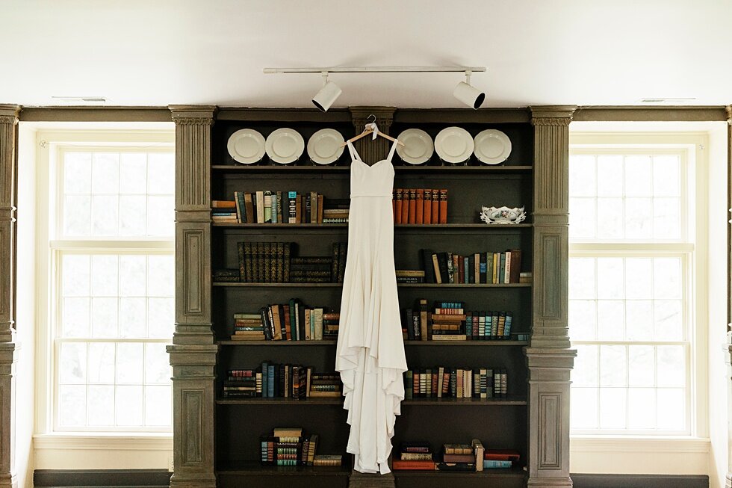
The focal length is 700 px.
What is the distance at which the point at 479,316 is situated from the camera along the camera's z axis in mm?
4906

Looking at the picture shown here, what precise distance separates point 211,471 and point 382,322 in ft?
5.12

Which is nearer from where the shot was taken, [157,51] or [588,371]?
[157,51]

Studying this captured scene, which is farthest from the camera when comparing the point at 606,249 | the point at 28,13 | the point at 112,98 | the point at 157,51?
the point at 606,249

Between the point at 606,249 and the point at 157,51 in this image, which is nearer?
the point at 157,51

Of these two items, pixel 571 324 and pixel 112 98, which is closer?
pixel 112 98

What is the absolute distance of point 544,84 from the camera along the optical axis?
421 centimetres

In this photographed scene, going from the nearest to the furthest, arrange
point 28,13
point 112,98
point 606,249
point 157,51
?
point 28,13, point 157,51, point 112,98, point 606,249

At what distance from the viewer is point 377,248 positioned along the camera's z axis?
15.1 feet

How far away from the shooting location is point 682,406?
535 cm

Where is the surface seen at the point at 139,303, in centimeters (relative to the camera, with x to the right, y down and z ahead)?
(-174, 46, 535)

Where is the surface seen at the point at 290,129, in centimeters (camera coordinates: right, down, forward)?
(-53, -81, 494)

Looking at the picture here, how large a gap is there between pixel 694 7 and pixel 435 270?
2462 mm

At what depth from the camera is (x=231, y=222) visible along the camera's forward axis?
487 cm

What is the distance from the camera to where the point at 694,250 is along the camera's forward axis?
532 centimetres

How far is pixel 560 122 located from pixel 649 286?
61.6 inches

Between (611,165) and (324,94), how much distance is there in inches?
107

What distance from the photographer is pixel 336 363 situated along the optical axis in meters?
4.64

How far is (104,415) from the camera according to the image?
5.33m

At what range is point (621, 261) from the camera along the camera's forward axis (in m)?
5.42

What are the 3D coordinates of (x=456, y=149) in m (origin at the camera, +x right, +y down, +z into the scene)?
(0.64, -0.66, 4.89)

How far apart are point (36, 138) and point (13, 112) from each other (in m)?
0.50

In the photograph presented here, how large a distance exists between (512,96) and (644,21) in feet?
4.88
